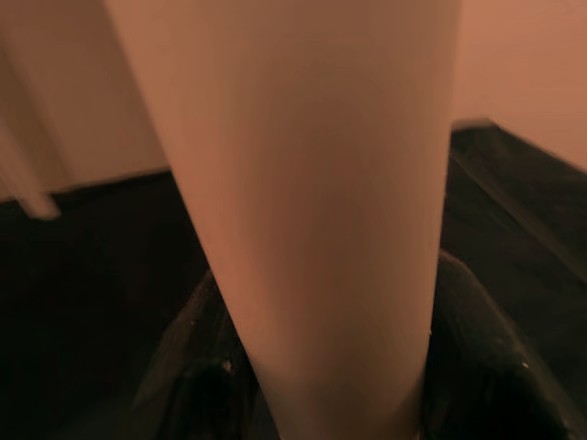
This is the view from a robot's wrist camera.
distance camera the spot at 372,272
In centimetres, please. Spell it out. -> five centimetres
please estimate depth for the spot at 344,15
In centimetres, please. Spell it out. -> four centimetres
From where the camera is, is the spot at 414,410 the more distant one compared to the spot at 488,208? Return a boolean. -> false
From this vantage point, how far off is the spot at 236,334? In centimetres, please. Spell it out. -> six centimetres
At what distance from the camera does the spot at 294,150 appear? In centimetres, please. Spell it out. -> five centimetres
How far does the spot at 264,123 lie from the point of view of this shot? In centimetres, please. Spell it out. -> five centimetres
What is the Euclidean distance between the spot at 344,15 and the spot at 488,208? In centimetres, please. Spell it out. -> forty-three centimetres
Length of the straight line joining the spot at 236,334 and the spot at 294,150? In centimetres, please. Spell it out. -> three centimetres
